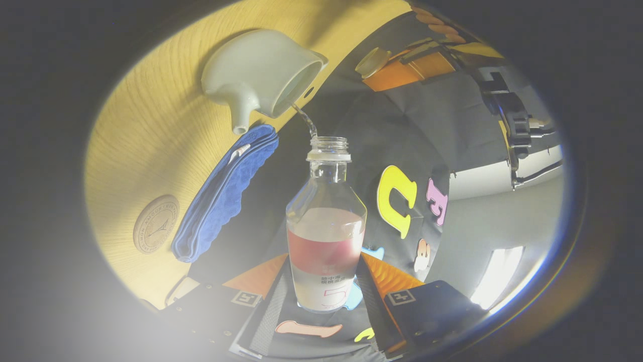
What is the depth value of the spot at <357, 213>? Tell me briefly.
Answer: It's roughly 0.097 meters from the lens.
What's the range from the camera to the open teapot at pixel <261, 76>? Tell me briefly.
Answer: The depth is 0.068 meters.
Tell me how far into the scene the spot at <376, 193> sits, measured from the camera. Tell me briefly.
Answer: Estimated at 0.630 meters.
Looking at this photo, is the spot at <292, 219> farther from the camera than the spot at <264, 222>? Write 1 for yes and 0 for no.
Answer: 0
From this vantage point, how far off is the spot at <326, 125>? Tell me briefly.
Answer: 0.549 meters.
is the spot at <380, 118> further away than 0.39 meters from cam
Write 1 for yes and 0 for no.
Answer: 1
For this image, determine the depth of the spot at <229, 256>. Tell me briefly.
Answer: I'd estimate 0.364 meters.
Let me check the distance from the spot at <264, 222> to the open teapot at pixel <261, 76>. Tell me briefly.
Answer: roughly 0.434 meters
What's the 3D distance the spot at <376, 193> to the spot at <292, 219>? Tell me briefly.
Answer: Roughly 0.584 meters in a straight line.
